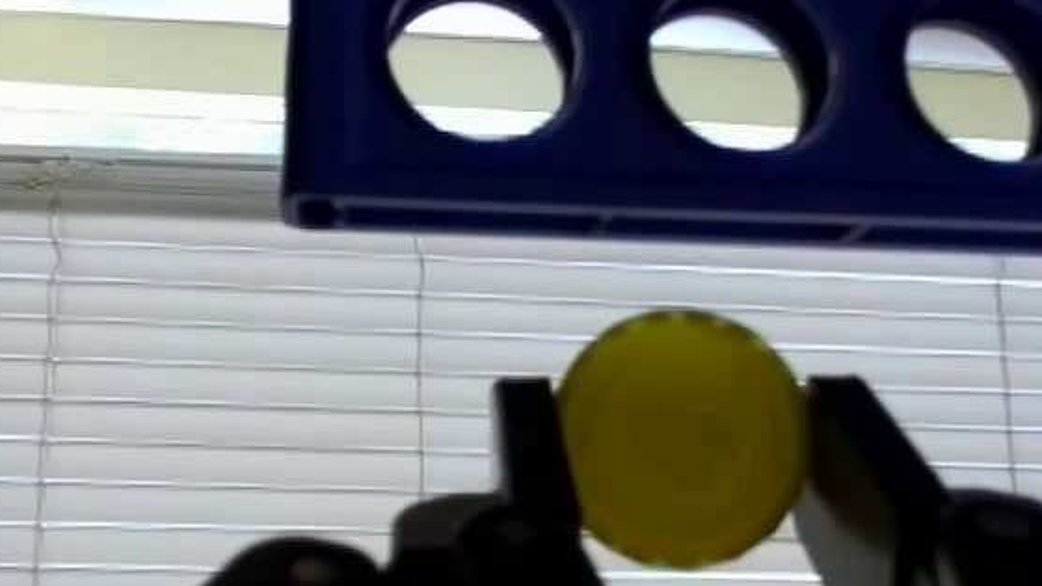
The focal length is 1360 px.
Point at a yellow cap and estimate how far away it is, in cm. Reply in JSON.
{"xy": [678, 391], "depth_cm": 15.5}
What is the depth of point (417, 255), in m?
0.74
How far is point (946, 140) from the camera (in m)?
0.18
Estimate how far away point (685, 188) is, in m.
0.17
